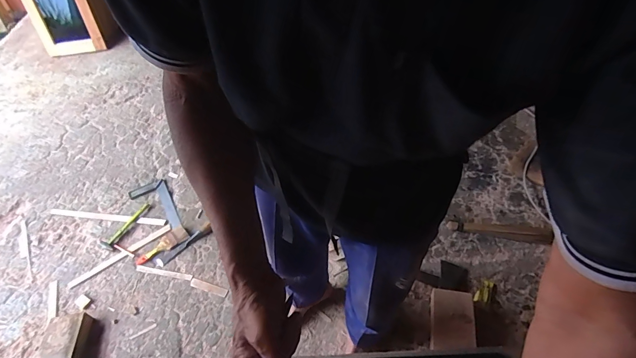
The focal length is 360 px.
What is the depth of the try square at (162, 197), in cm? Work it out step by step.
Opposite edges: (153, 181), (173, 228)
Real span across the line of sight ≈ 22.3 cm
Span in the image = sqrt((173 - 153)^2 + (228 - 181)^2) = 51 px
Depth = focal length * real span / span in the image = 360 * 22.3 / 51 = 157.4 cm
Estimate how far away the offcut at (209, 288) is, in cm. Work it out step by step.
Opposite edges: (190, 281), (226, 294)
Real span across the line of sight ≈ 14.1 cm
Span in the image = sqrt((226 - 190)^2 + (294 - 281)^2) = 38 px
Depth = focal length * real span / span in the image = 360 * 14.1 / 38 = 133.6 cm
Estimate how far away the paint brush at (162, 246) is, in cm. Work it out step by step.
Opposite edges: (135, 261), (185, 230)
Real span across the line of sight ≈ 23.5 cm
Span in the image = sqrt((185 - 135)^2 + (261 - 230)^2) = 59 px
Depth = focal length * real span / span in the image = 360 * 23.5 / 59 = 143.4 cm
